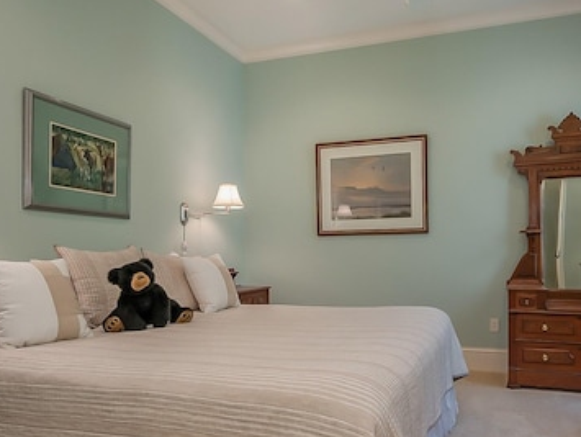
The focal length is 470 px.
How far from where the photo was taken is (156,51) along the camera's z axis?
378 cm

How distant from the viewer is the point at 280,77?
484 cm

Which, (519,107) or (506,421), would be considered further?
(519,107)

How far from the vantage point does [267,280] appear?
4797 mm

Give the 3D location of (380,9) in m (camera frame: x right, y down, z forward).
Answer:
(0.77, -1.73, 3.95)

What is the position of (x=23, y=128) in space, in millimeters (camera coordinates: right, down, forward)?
(-1435, -481, 2800)

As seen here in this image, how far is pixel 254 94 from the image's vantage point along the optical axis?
4942mm

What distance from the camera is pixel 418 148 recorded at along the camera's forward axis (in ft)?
13.8

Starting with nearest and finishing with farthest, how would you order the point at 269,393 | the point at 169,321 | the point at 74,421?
the point at 269,393 < the point at 74,421 < the point at 169,321

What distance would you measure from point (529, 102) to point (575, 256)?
1358 mm

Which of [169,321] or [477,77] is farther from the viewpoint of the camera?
[477,77]

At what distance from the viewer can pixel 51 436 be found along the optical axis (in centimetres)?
160

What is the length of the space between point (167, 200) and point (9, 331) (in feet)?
6.15

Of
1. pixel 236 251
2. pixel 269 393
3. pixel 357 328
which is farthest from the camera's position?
pixel 236 251

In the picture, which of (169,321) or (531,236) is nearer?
(169,321)

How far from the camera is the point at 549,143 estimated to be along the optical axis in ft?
12.3

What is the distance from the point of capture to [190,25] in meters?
4.17

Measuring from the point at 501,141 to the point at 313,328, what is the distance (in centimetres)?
262

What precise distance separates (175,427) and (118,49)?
9.28 feet

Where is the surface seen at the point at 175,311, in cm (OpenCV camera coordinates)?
(-64, 54, 275)

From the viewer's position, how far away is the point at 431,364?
6.62 feet

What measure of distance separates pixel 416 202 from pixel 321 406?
3.21 meters

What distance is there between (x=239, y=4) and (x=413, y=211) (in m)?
2.28
